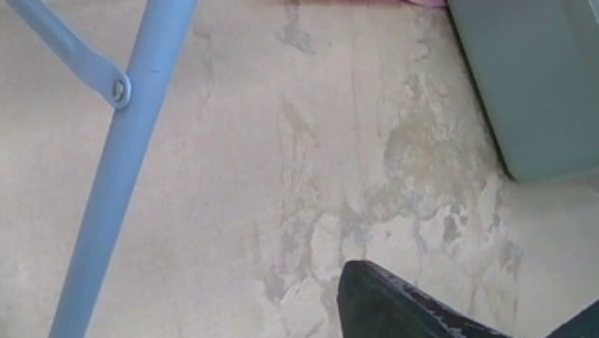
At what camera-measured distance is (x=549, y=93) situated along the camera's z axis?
55.0 centimetres

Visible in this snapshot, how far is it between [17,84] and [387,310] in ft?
0.854

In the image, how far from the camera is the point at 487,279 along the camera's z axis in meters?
0.534

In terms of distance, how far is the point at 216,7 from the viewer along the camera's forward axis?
17.22 inches

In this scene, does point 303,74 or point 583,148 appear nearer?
point 303,74

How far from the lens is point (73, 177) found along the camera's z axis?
33.4 cm

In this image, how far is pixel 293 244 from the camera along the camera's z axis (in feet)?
1.378

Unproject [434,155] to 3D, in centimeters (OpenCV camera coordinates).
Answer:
(9.2, -1.0, 53.8)

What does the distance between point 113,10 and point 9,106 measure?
90 mm

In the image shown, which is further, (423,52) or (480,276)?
(423,52)

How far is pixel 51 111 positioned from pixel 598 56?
362 millimetres

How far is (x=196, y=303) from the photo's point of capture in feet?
1.185

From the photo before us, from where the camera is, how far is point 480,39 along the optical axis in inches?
23.16

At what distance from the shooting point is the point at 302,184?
0.439m

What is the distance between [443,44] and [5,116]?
0.376 meters

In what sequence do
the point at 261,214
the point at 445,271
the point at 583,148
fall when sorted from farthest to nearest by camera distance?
the point at 583,148
the point at 445,271
the point at 261,214

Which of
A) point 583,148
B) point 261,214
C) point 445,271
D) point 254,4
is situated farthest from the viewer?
point 583,148

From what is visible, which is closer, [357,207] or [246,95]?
[246,95]

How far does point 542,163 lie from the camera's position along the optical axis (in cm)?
56.5

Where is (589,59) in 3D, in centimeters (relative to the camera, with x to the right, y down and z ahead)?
(18.8, -7.3, 52.3)

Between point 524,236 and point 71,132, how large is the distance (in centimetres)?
37.1

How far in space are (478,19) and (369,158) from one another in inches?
6.71

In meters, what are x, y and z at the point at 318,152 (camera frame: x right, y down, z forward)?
(0.010, -0.011, 0.459)
